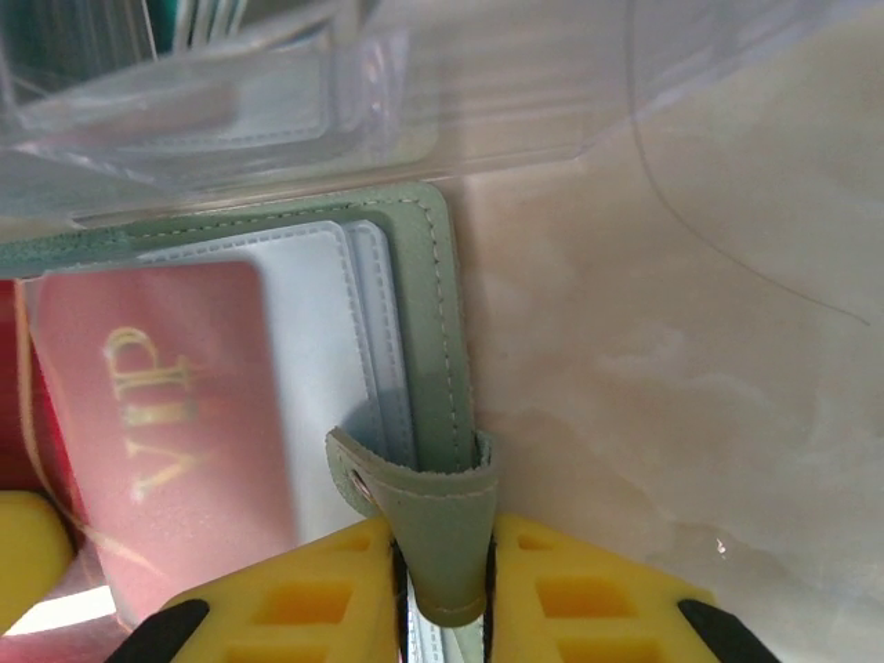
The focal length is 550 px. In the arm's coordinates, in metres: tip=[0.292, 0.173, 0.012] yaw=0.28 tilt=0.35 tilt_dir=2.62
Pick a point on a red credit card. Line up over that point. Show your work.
Red credit card: pixel (155, 352)
Spot straight below the gripper: (445, 542)
Error right in the picture ~ -0.048 m
Error up in the picture ~ 0.033 m
Picture right, in the arm's axes = (cos(yaw), sin(yaw)) = (cos(0.28), sin(0.28)) = (0.961, 0.276)
Picture up, in the arm's axes = (-sin(yaw), cos(yaw)) = (-0.276, 0.961)
Move = error right * picture right + error up * picture up = -0.048 * (0.961, 0.276) + 0.033 * (-0.276, 0.961) = (-0.055, 0.018) m
Target = tip + move = (0.292, 0.173) + (-0.055, 0.018) = (0.237, 0.191) m
Length of the move = sqrt((-0.055)**2 + 0.018**2) = 0.058 m
Lined up to begin with (within 0.02 m)? 0.058 >= 0.02, so no
